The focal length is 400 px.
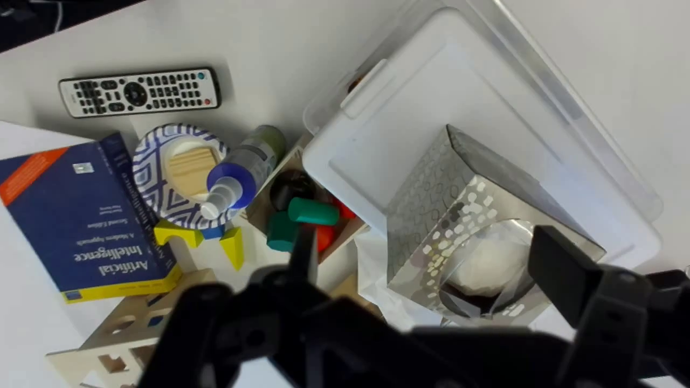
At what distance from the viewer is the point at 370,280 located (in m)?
0.52

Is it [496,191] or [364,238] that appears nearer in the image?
[496,191]

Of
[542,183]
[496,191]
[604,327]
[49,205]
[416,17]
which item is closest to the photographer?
[604,327]

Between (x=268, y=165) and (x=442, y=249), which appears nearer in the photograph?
(x=442, y=249)

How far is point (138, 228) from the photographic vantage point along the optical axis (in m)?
0.55

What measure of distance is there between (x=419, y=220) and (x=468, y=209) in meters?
0.05

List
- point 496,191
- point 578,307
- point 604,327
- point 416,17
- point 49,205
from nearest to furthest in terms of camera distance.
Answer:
point 604,327, point 578,307, point 496,191, point 416,17, point 49,205

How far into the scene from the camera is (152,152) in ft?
1.70

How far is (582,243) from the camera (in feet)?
0.85

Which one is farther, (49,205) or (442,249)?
(49,205)

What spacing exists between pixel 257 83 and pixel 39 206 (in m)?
0.35

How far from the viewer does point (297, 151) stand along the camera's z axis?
46.0 cm

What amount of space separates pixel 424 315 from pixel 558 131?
27.6cm

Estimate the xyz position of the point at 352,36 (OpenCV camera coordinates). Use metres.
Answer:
(0.005, -0.184, 0.460)

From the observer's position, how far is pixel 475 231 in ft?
0.85

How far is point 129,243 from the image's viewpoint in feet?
1.85

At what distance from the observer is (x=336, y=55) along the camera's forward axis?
1.540 feet

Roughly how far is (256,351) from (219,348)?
2.1 centimetres

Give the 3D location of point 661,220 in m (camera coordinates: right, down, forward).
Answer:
(0.413, 0.033, 0.522)

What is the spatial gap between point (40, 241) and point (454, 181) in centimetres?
60.5

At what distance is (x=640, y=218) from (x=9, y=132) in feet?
2.43

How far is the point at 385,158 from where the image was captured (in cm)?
38.3

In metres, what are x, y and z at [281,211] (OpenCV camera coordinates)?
(-0.085, 0.021, 0.505)
